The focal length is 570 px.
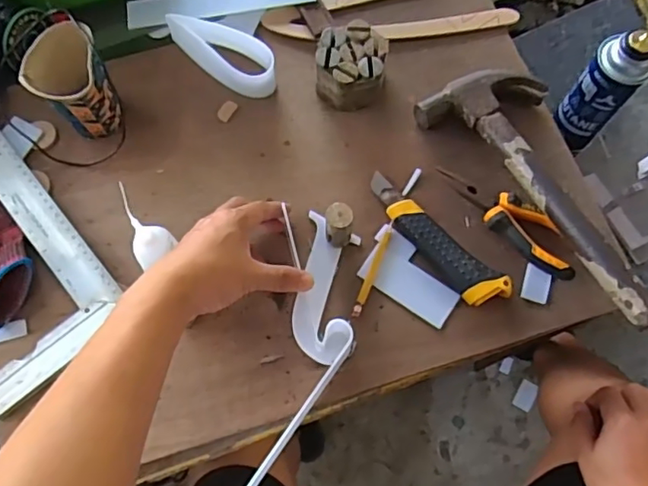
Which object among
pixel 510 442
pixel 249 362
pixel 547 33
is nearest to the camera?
pixel 249 362

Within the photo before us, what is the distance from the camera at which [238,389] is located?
1.668ft

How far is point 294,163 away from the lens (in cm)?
58.4

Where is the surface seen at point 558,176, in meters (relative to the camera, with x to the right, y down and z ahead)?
(0.228, -0.064, 0.563)

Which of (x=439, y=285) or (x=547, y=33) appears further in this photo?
(x=547, y=33)

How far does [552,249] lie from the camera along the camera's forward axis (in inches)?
21.39

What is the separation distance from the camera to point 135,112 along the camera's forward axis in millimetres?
605

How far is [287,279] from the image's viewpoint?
48.1 cm

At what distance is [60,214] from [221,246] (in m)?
0.210

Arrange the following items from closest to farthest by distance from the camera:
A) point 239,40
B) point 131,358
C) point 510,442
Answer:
point 131,358, point 239,40, point 510,442

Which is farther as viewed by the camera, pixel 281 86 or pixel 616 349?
pixel 616 349

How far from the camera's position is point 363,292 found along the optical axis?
1.754 feet

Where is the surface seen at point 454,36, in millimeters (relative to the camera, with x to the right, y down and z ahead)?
(143, -227, 637)

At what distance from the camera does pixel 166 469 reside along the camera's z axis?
1.651 ft

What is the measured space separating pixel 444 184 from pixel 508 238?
0.081 meters

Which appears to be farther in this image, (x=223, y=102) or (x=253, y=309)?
(x=223, y=102)

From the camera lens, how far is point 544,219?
0.534 m

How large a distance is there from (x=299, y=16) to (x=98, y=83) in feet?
0.772

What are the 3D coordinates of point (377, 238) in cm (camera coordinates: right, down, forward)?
(5.2, -0.4, 55.4)

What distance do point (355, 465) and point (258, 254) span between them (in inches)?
31.70

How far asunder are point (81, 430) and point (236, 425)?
215mm

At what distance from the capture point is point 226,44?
587 mm

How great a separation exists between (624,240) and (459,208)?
0.316 meters
